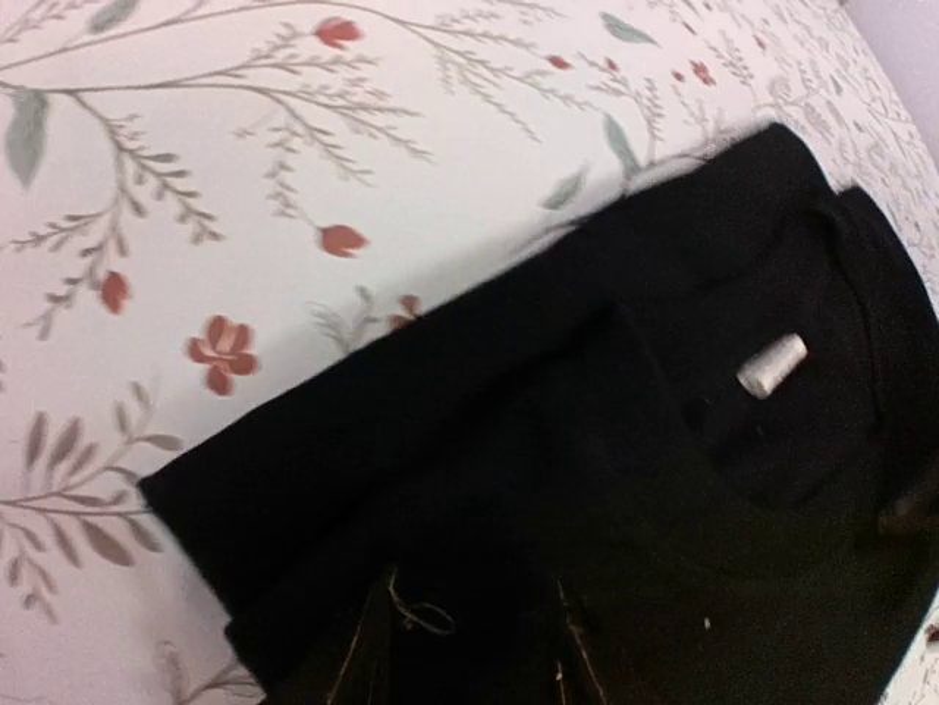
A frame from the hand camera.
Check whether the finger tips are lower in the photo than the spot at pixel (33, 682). No.
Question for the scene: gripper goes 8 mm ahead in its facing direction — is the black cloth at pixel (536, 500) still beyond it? Yes.
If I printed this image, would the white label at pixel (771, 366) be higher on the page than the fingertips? Yes.
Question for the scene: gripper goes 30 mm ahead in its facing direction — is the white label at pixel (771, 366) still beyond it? Yes.
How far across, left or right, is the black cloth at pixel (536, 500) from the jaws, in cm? About 1.5 cm right, I think.
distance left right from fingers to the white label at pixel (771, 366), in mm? Looks like 102 mm right.
